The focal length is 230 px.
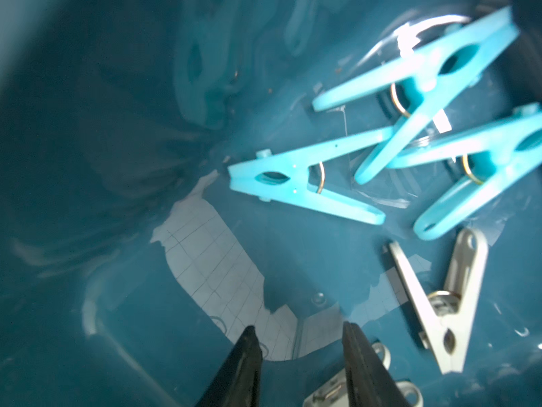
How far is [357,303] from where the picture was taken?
0.346 feet

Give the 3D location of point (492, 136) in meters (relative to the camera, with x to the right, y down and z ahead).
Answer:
(0.069, -0.020, 0.064)

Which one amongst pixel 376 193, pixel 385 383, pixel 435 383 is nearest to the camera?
pixel 385 383

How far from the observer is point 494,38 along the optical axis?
59mm

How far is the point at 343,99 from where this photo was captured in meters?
0.071

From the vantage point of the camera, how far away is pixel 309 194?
86 mm

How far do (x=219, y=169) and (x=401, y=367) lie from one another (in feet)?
0.417

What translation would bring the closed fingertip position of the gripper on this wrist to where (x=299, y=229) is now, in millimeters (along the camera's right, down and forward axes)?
(3, -40, 5)

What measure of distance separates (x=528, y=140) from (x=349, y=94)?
5.9cm

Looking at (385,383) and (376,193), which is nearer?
(385,383)

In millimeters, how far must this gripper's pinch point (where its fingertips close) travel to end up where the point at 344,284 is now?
31

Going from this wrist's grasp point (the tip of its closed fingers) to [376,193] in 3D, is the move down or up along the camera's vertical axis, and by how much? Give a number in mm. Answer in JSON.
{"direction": "up", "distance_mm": 54}

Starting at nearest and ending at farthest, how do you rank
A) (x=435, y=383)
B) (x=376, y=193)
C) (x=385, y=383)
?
(x=385, y=383) → (x=376, y=193) → (x=435, y=383)

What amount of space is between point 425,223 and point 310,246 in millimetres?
47

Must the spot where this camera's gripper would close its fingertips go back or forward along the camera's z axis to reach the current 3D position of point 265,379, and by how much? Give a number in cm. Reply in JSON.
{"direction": "forward", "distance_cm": 2.1}

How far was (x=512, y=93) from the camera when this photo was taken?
0.215 ft

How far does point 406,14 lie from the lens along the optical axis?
6.7 centimetres

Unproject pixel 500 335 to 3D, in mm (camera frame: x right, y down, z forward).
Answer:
(106, 57, 95)

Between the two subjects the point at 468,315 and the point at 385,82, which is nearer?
the point at 385,82

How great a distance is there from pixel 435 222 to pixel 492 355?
0.253 ft

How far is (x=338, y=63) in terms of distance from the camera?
0.075 metres

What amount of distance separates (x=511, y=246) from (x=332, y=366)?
3.59 inches

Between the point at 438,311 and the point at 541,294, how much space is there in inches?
1.64

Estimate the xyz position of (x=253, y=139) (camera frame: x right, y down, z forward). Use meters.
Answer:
(-0.006, -0.023, 0.088)

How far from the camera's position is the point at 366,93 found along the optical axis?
70 mm

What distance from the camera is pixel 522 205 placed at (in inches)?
2.95

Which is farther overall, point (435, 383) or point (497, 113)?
point (435, 383)
